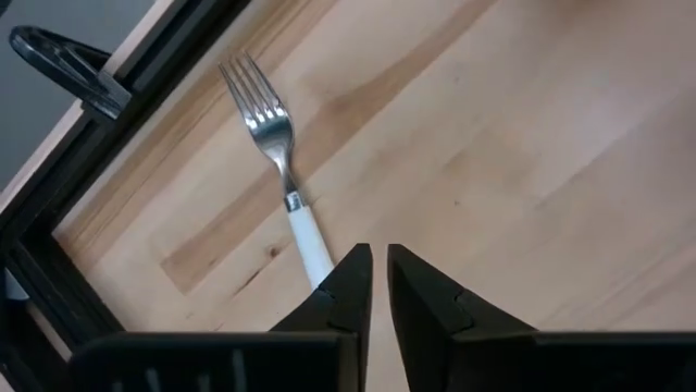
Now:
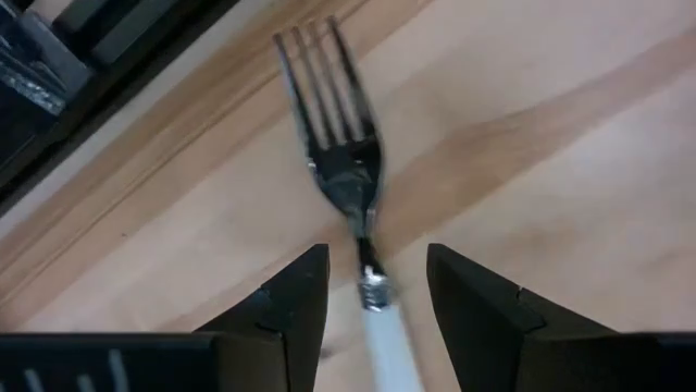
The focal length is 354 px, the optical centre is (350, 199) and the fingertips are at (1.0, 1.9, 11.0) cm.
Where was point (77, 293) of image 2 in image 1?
[128, 236]
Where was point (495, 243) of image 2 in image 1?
[361, 164]
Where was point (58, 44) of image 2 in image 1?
[116, 84]
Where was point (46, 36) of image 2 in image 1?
[110, 81]
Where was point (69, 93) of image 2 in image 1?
[121, 107]
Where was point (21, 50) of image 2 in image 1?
[99, 89]
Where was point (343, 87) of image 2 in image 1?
[263, 92]
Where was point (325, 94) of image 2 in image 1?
[254, 97]
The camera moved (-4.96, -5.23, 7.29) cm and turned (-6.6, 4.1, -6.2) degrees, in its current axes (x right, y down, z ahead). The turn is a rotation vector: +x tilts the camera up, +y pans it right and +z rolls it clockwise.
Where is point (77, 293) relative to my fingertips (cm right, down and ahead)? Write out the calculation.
In image 1: (128, 236)
Lens distortion: small
Without the rotation = (128, 236) rotated by (6.6, -4.1, 6.2) degrees = (91, 169)
Shift in y = 169 - 293 = -124 px
Pixels from centre = 169 - 199 = -30 px
Depth = (focal length × move down - pixels from centre × move ahead) / shift = (354 × (-5.23) - (-30) × 7.29) / (-124) = (-1851.42 - (-218.7)) / (-124) = -1632.72 / (-124) = 13.2 cm
Right of the camera = (x - centre x) × depth / focal length = (77 - 350) × 13.2 / 354 = -10.2 cm
Down from the camera = (y - centre y) × depth / focal length = (293 - 199) × 13.2 / 354 = 3.5 cm
Offset = (right, down, depth) - fingertips = (-10.2, 3.5, 13.2) - (1.0, 1.9, 11.0) = (-11.2, 1.6, 2.2) cm
Between the fingers? no
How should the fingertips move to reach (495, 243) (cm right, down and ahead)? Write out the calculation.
In image 1: (361, 164)
Lens distortion: small
Without the rotation = (361, 164) rotated by (6.6, -4.1, 6.2) degrees = (342, 122)
Shift in x = 342 - 495 = -153 px
Pixels from centre = 342 - 350 = -8 px
Depth = (focal length × move right - pixels from centre × move ahead) / shift = (354 × (-4.96) - (-8) × 7.29) / (-153) = (-1755.84 - (-58.32)) / (-153) = -1697.52 / (-153) = 11.1 cm
Right of the camera = (x - centre x) × depth / focal length = (495 - 350) × 11.1 / 354 = 4.5 cm
Down from the camera = (y - centre y) × depth / focal length = (243 - 199) × 11.1 / 354 = 1.4 cm
Offset = (right, down, depth) - fingertips = (4.5, 1.4, 11.1) - (1.0, 1.9, 11.0) = (3.5, -0.5, 0.1) cm
Between the fingers? maybe
